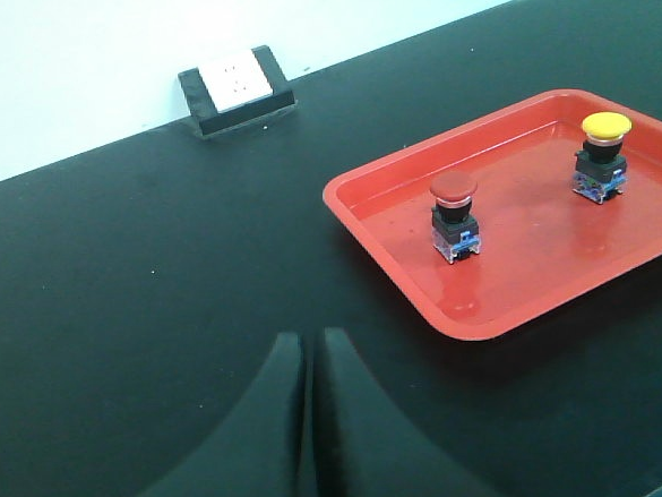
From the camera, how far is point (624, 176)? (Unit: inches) 20.7 in
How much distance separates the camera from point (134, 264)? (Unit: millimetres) 592 mm
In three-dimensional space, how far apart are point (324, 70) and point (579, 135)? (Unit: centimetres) 43.0 cm
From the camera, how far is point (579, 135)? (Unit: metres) 0.627 m
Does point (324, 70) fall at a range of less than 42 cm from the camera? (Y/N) N
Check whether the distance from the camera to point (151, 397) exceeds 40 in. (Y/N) N
